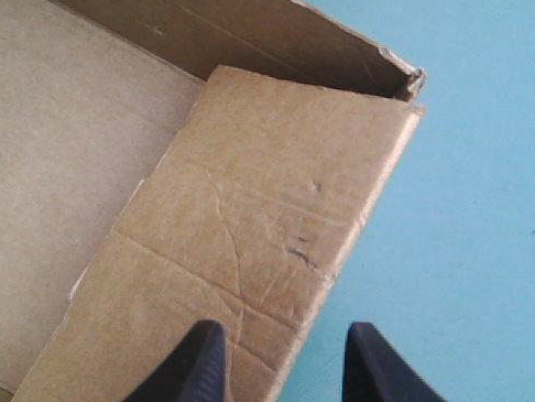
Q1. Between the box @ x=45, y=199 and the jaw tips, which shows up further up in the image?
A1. the box @ x=45, y=199

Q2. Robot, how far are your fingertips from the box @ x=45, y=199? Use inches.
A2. 7 in

